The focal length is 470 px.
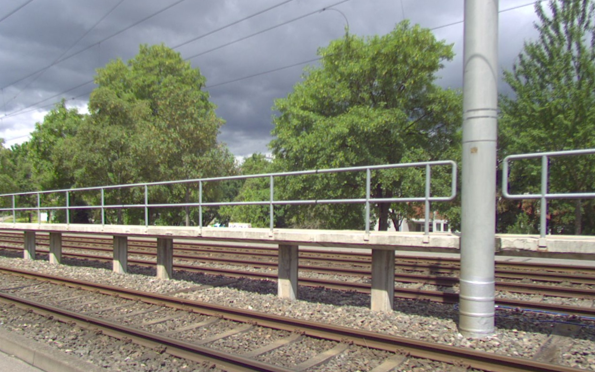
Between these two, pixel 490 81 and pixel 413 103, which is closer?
pixel 490 81

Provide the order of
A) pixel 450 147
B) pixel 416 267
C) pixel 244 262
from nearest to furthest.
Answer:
pixel 416 267 → pixel 244 262 → pixel 450 147

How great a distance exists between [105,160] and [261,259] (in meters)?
19.9

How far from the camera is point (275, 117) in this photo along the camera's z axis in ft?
99.3

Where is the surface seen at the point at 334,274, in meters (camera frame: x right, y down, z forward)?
(0.78, 1.86, 10.26)

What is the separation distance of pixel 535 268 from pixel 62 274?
10.5 m

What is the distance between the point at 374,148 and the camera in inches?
1134

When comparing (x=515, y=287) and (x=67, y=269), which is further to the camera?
(x=67, y=269)

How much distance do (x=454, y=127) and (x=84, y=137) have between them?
24.0 m

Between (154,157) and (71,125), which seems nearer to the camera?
(154,157)

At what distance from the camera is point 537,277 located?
9.56 metres

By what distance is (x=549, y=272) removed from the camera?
1060cm

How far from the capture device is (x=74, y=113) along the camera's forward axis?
36.0m

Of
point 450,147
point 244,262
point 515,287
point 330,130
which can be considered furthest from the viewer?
point 450,147

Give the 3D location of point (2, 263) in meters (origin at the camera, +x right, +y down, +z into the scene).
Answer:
(-8.42, 2.15, 12.58)

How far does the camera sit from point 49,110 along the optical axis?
1398 inches

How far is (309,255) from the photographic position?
1459cm

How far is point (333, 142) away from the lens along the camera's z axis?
81.8 feet

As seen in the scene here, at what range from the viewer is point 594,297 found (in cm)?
756

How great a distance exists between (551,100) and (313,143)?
1067 cm

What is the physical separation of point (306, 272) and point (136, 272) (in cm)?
399

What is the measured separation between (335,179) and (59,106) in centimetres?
2460

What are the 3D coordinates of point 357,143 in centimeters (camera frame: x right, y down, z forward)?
(308, -213, 2525)
